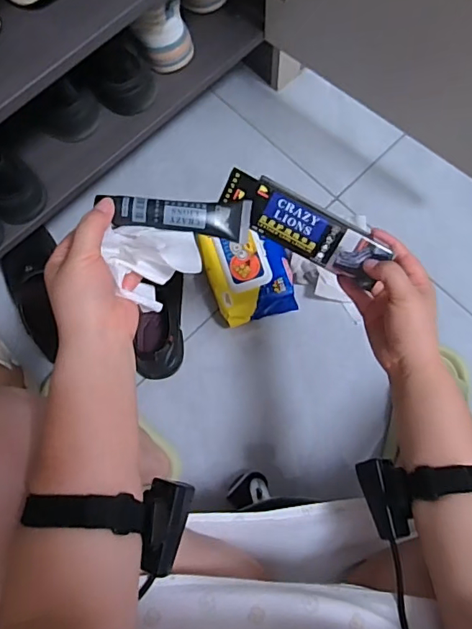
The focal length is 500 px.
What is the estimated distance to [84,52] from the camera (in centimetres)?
59.3

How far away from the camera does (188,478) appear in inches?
30.28

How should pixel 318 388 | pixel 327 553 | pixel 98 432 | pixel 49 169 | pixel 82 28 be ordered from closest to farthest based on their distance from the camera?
pixel 98 432 < pixel 327 553 < pixel 82 28 < pixel 49 169 < pixel 318 388

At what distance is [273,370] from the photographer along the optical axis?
0.820m

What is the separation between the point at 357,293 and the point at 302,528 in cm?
25.7

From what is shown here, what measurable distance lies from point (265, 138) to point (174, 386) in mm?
500

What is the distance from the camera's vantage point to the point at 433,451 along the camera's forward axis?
0.420 meters

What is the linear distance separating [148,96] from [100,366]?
1.825ft

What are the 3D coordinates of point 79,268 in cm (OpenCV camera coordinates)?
(-11.9, -3.5, 37.7)

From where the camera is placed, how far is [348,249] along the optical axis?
477mm

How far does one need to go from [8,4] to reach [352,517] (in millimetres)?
704

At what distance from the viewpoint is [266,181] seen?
0.472 metres

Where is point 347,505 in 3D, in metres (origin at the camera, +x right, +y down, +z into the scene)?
(0.120, 0.206, 0.535)

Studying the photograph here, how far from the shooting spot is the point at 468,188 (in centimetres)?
87.2

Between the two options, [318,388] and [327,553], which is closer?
[327,553]

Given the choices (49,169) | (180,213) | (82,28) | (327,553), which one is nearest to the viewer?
(180,213)

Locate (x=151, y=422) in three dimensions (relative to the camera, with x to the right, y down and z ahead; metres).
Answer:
(-0.137, 0.174, 0.799)

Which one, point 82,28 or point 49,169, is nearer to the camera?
point 82,28

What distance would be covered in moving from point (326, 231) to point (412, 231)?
47.7 centimetres

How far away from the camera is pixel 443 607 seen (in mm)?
388

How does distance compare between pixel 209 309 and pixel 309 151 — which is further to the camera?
pixel 309 151

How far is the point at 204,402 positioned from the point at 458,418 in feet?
1.497

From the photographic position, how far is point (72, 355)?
0.367m
